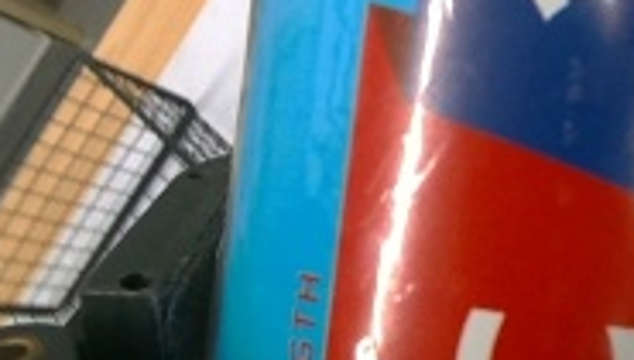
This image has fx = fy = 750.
The spot at (x=317, y=18) has a depth from the camera of 2.5 in.
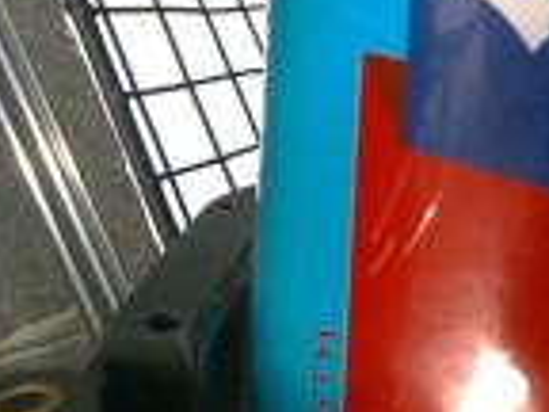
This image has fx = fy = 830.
The spot at (x=154, y=345) has a depth from the camera of 2.9 in.
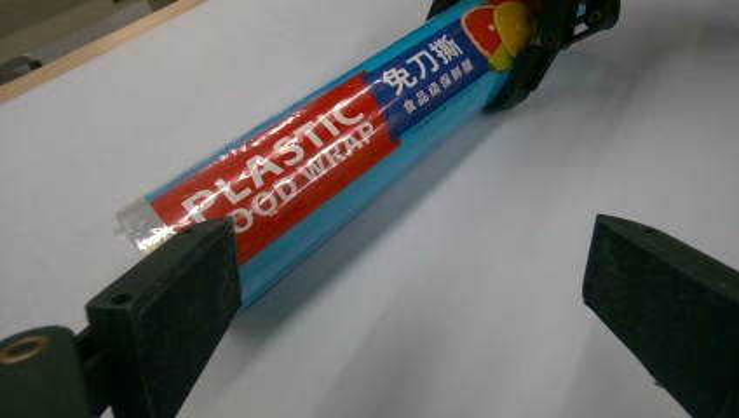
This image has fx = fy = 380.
The spot at (x=570, y=359) has a depth from the camera of 5.6 in.
